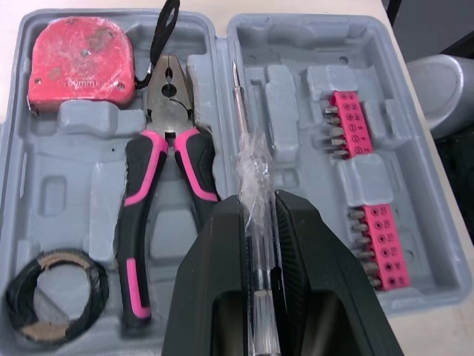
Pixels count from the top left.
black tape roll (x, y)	55,297
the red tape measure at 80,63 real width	2.3 in
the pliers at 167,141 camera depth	6.8 in
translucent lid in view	no
